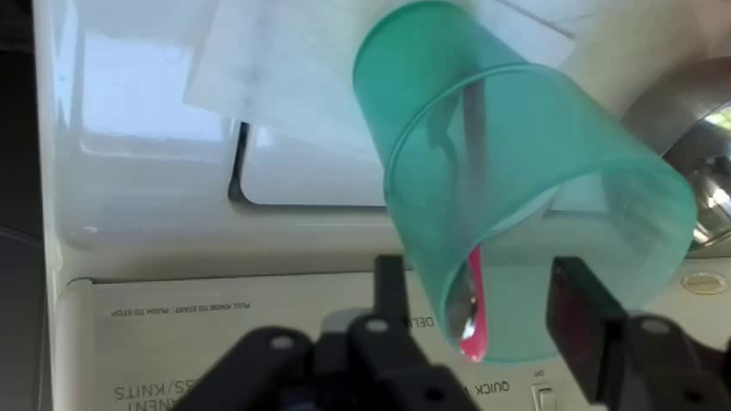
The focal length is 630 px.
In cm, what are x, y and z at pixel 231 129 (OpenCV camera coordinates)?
(-6.2, -3.5, 28.9)

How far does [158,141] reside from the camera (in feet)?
0.919

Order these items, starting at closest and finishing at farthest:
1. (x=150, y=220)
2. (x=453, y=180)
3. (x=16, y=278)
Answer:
(x=453, y=180)
(x=150, y=220)
(x=16, y=278)

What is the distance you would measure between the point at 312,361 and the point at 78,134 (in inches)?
7.62

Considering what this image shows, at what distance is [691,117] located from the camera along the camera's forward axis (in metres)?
0.297

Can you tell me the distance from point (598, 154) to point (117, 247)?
0.755 ft

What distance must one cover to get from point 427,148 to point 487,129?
0.071ft

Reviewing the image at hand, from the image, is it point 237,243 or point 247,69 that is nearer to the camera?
point 247,69

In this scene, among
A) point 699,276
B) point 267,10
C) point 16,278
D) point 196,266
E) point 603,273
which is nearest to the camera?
point 603,273

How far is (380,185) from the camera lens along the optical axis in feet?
1.109

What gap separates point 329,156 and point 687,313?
0.924 ft

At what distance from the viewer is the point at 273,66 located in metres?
0.274

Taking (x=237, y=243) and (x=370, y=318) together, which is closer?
(x=370, y=318)

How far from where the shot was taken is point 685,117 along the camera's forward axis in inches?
11.80

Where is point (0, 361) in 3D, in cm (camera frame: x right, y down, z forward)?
(-35.3, 15.1, 59.9)

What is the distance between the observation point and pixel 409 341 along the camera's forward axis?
0.395ft

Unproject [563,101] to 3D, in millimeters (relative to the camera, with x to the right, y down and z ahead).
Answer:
(63, -33, 201)

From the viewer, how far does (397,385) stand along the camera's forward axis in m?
0.098

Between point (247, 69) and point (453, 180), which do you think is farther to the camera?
point (247, 69)

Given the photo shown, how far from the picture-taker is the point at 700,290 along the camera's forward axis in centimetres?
44.3

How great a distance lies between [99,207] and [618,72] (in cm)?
27.2

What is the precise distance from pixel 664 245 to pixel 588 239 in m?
0.029

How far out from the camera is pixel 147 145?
0.916 ft
